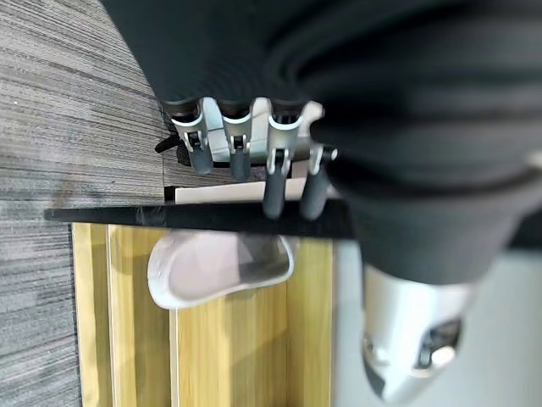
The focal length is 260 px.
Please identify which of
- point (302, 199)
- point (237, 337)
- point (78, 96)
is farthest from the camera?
point (78, 96)

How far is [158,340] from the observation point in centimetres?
45.2

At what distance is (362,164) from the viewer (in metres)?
0.060

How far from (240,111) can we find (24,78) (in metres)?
0.646

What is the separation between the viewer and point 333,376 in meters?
0.418

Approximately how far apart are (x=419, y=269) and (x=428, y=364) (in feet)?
0.101

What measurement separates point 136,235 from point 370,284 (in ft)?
1.375

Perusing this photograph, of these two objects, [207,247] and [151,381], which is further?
[151,381]

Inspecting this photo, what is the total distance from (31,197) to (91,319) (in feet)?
0.883

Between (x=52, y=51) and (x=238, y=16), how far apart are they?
0.721 metres

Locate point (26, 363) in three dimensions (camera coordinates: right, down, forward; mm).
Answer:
(-504, 290, 524)

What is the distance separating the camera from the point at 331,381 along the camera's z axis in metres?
0.419

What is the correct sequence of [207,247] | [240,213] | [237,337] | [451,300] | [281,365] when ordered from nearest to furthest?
[451,300] → [240,213] → [207,247] → [237,337] → [281,365]

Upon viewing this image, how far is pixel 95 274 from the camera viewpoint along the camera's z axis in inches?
20.94

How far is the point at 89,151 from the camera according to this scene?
591mm

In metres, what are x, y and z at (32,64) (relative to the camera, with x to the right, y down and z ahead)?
(-0.478, -0.305, 0.508)

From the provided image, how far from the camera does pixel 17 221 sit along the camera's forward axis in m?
0.506

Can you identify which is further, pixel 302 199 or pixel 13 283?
pixel 13 283

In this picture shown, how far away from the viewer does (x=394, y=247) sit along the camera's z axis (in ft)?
0.212

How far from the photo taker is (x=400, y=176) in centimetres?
5.1

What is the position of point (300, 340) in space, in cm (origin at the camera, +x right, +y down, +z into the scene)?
(3.9, 19.9, 43.5)

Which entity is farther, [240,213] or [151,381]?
[151,381]

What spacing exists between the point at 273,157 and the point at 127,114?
2.182 feet
